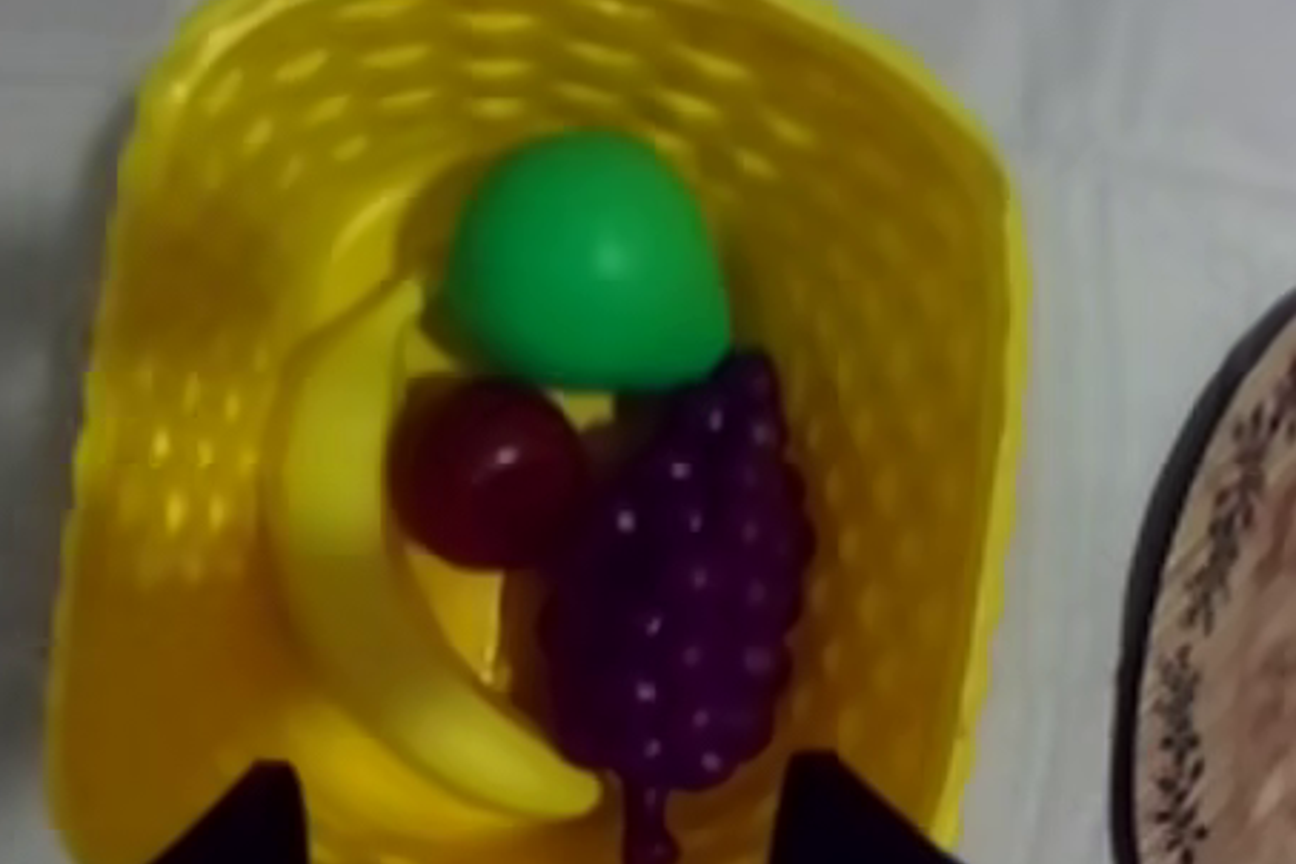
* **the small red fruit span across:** 51 mm
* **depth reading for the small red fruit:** 293 mm
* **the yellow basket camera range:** 254 mm
